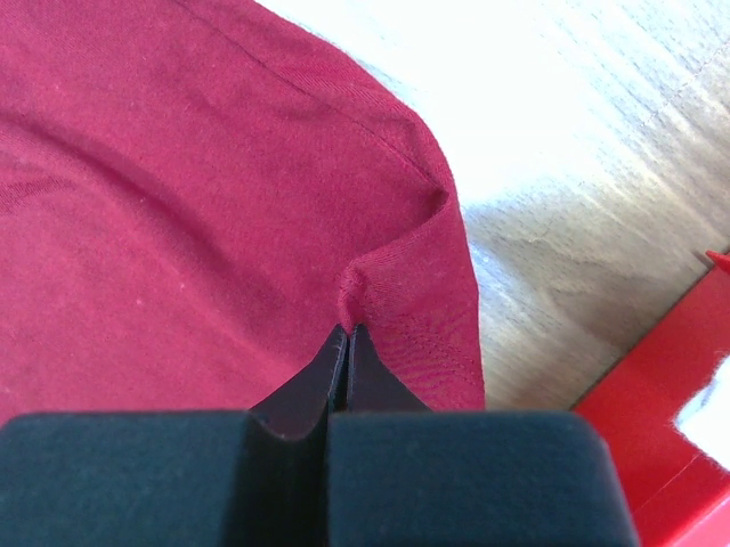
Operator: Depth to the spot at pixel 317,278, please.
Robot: 167 millimeters
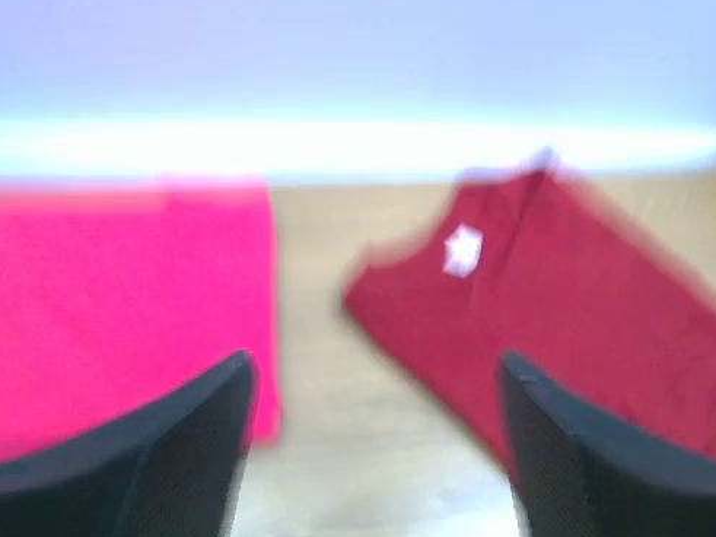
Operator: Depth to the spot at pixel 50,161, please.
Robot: 511 millimeters
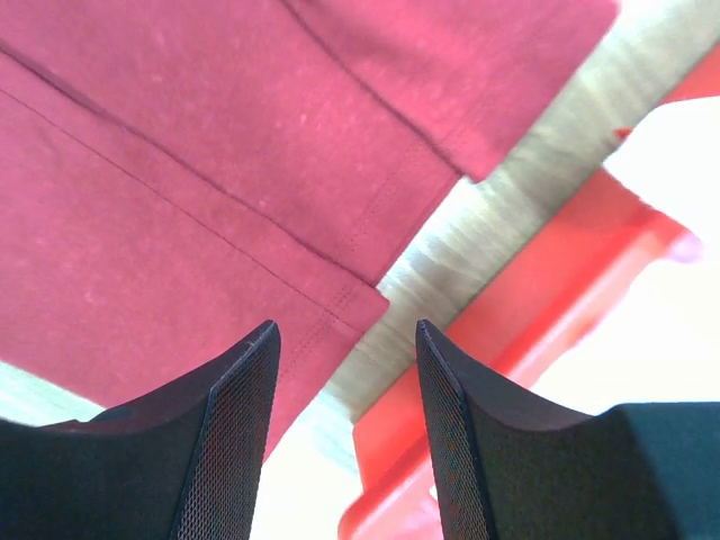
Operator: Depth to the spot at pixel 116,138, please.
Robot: 175 millimeters
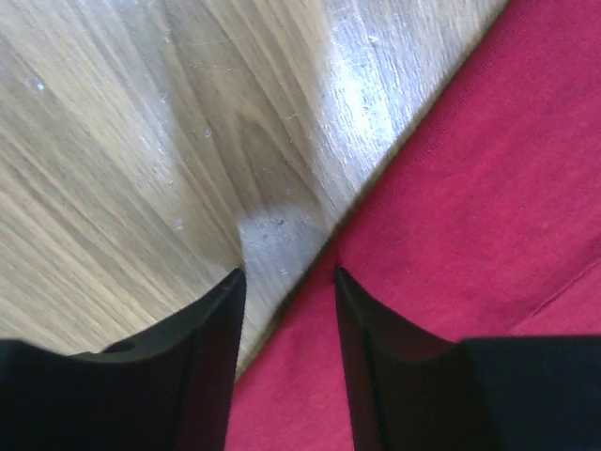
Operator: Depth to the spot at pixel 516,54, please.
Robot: 111 millimeters
